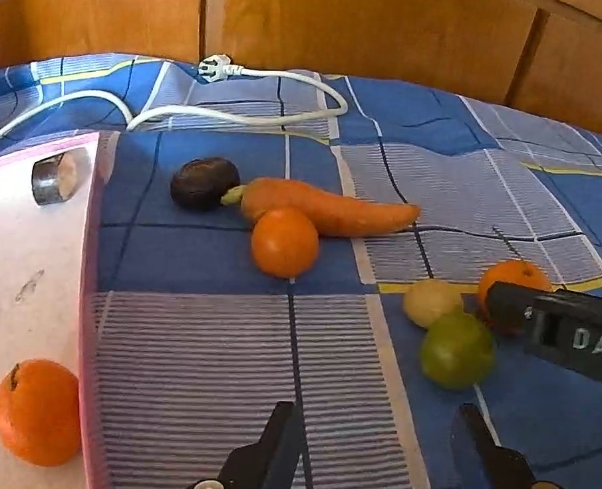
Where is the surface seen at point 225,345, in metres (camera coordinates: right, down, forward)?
(-0.034, 0.043, 0.176)

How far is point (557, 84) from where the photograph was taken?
1.501 feet

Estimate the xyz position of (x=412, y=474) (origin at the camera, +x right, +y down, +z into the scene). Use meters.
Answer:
(0.040, 0.086, 0.131)

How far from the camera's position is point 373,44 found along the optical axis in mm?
430

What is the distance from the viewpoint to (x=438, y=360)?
0.154 m

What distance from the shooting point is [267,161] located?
0.937 feet

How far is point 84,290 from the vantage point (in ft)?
0.510

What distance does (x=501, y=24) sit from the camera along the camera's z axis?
0.408 metres

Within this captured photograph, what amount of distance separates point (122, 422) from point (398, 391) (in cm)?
11.7

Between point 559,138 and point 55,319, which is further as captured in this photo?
point 559,138

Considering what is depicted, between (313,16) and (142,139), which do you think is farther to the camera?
(313,16)

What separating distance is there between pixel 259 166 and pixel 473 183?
0.162 metres

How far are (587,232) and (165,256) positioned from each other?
1.011ft

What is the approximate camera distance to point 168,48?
41.2 centimetres

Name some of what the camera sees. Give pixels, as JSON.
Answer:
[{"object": "pink-rimmed tray", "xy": [89, 307]}]

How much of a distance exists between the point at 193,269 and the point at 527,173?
0.907ft

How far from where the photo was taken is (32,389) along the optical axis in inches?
4.34

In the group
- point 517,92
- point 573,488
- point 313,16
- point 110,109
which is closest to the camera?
point 573,488
